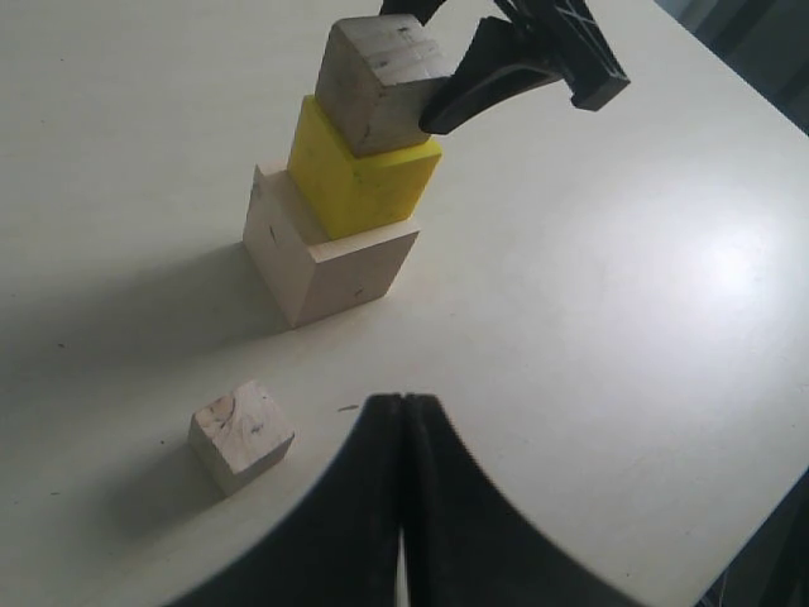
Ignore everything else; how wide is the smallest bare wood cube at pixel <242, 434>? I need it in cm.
5.0 cm

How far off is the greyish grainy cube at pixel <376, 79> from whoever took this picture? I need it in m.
0.293 m

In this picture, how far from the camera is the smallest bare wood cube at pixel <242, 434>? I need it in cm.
32.8 cm

